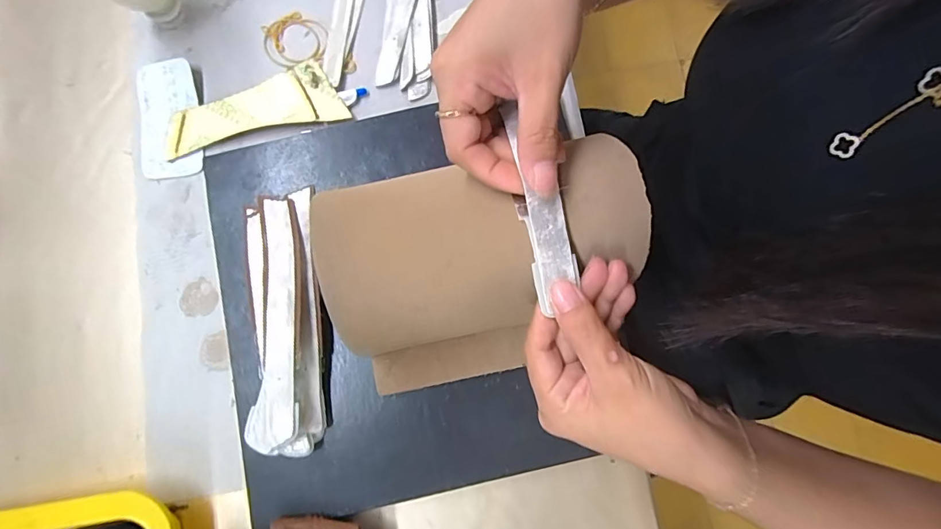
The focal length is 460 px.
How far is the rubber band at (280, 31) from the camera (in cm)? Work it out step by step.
Endpoints: (262, 38), (326, 38)
Real size ≈ 5.8 cm
Size in pixels = 326 − 262 = 64 px
Distance from the camera = focal length × real size ÷ size in pixels = 460 × 5.8 ÷ 64 = 41.7 cm
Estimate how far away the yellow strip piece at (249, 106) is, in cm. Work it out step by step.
Endpoints: (165, 146), (345, 104)
Real size ≈ 16.2 cm
Size in pixels = √((345 − 165)² + (146 − 104)²) = 185 px
Distance from the camera = focal length × real size ÷ size in pixels = 460 × 16.2 ÷ 185 = 40.3 cm
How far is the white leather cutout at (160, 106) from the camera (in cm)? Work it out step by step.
Endpoints: (163, 61), (173, 178)
Real size ≈ 10.3 cm
Size in pixels = √((173 − 163)² + (178 − 61)²) = 117 px
Distance from the camera = focal length × real size ÷ size in pixels = 460 × 10.3 ÷ 117 = 40.5 cm
